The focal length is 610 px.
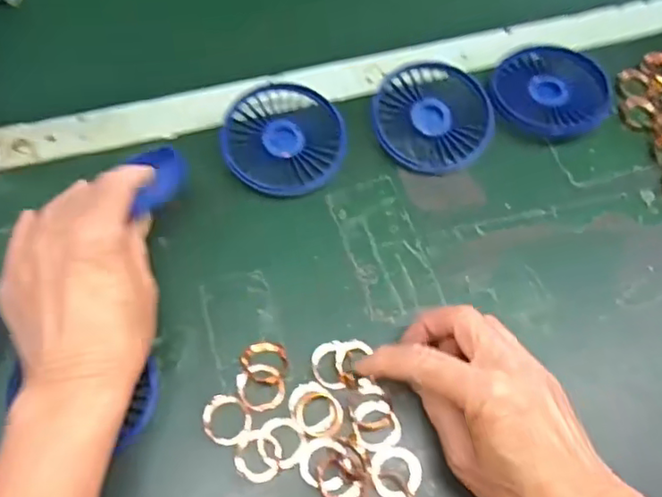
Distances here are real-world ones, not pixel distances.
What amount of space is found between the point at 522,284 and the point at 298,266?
14.9cm

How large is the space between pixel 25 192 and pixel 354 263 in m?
0.248

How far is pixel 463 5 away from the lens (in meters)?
1.373

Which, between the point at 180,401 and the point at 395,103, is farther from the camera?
the point at 395,103

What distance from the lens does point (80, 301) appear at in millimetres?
303

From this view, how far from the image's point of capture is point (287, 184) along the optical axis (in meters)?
0.435

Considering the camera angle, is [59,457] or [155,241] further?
[155,241]

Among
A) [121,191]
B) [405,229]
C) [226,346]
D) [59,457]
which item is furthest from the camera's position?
[405,229]

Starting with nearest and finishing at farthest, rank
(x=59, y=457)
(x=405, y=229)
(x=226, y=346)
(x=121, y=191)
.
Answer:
(x=59, y=457), (x=121, y=191), (x=226, y=346), (x=405, y=229)

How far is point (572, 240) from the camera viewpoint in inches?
17.00

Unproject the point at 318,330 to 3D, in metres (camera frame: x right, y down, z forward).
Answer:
(-0.008, 0.053, 0.399)

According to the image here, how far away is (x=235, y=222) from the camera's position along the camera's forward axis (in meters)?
0.423

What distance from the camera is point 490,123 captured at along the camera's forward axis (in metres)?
0.458

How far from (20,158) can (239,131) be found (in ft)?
0.528

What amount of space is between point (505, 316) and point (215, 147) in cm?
23.0

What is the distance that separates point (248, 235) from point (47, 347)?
6.27 inches

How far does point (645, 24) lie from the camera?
20.70 inches

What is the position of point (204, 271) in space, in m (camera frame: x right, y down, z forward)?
(-0.085, 0.015, 0.407)

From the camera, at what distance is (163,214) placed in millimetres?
417

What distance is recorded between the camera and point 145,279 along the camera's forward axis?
33.9 cm

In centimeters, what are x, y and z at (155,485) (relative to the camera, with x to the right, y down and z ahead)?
(-10.2, 13.7, 35.1)

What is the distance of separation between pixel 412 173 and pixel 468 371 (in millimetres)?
172

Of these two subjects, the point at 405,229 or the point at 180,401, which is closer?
the point at 180,401
